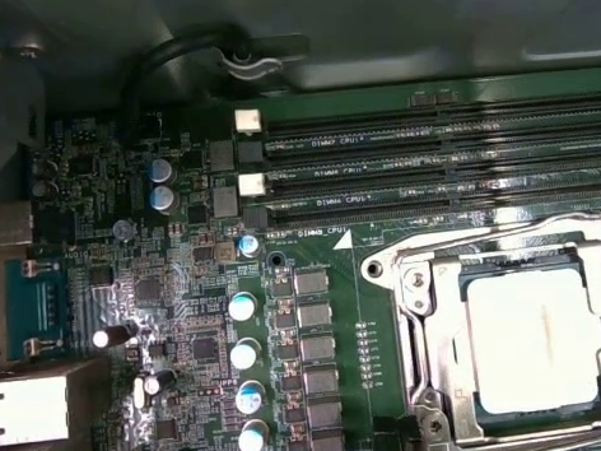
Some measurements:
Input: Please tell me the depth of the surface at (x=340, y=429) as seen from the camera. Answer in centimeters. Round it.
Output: approximately 16 cm
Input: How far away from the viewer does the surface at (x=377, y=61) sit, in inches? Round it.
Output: approximately 6 in
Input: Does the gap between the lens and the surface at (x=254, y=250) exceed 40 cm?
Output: no
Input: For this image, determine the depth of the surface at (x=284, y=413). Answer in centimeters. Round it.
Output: approximately 17 cm
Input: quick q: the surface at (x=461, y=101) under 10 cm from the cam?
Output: no
